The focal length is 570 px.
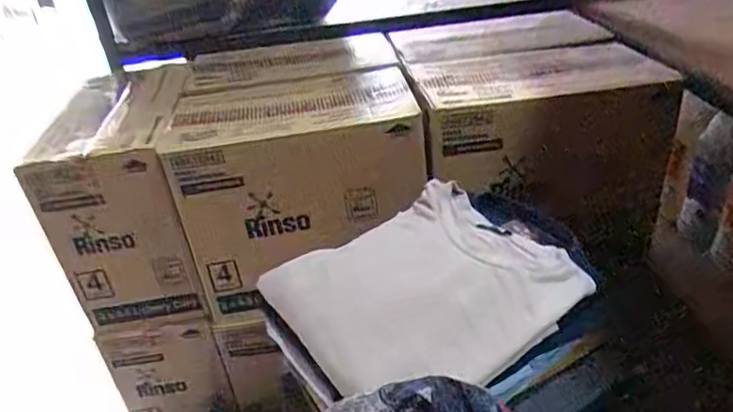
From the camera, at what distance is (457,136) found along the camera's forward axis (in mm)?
873

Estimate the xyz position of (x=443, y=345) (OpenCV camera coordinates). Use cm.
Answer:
(8.1, 14.7, 60.1)

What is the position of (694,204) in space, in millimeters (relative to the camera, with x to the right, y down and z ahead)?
(738, -3, 1295)

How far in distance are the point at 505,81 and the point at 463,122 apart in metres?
0.129

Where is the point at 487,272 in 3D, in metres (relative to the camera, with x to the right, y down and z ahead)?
(0.132, 0.073, 0.626)

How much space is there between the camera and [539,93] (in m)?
0.888

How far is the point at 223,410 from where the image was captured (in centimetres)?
113.4

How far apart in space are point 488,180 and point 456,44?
0.326 metres

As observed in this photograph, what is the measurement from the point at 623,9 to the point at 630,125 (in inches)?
17.44

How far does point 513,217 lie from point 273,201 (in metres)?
0.371

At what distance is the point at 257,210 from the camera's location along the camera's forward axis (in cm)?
90.6

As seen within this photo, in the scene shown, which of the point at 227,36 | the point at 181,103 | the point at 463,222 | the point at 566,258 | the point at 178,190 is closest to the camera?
the point at 566,258

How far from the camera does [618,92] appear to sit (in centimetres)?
89.0

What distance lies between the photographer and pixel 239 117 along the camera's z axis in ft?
2.943

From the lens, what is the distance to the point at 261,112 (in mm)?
916

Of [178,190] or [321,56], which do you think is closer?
[178,190]

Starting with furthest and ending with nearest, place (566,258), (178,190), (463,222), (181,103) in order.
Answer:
(181,103)
(178,190)
(463,222)
(566,258)

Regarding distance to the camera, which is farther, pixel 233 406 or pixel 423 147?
pixel 233 406

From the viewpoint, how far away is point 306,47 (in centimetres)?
111.2

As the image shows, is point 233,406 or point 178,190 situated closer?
point 178,190

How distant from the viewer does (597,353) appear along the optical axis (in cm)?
67.1

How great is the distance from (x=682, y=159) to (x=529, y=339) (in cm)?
86.6

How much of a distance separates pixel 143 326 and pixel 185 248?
0.626 ft
